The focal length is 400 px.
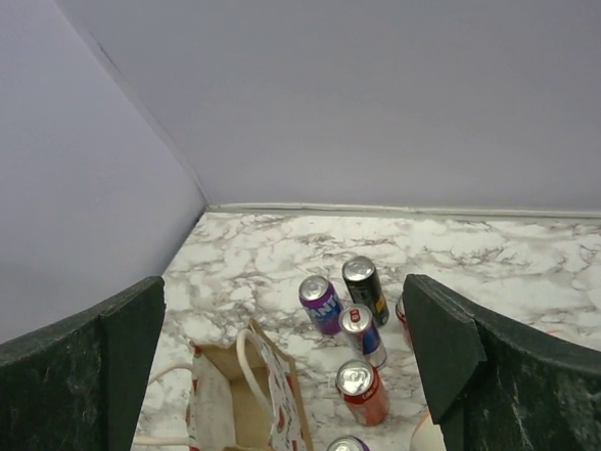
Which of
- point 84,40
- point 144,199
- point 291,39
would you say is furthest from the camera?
point 144,199

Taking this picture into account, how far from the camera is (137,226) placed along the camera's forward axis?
3.317ft

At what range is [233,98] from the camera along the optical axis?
882 millimetres

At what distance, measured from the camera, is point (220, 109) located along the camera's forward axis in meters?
0.922

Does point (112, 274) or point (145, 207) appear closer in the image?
point (112, 274)

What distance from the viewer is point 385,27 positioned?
2.143ft

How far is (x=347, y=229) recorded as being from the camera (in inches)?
37.04

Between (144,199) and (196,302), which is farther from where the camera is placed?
(144,199)

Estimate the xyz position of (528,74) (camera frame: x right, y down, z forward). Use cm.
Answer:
(35.8, -23.7, 62.6)

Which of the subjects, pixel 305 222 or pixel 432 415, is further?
pixel 305 222

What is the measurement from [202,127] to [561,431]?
0.999m

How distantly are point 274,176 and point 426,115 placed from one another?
16.44 inches

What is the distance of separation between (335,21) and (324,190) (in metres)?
0.408

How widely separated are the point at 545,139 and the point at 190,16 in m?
0.687

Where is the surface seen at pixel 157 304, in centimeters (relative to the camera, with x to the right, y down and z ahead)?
(-5.0, 2.8, 14.1)

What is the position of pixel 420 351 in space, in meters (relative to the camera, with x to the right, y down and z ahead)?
(0.039, 0.041, 0.130)

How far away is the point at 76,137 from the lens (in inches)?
34.11

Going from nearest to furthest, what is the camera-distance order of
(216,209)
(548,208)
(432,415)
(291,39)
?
(432,415)
(291,39)
(548,208)
(216,209)

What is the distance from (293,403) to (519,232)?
53.3 cm

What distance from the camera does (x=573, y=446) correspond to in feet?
0.205

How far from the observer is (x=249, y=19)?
0.730 m

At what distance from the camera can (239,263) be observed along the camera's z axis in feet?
3.215

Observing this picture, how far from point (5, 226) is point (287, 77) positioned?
1.995 feet
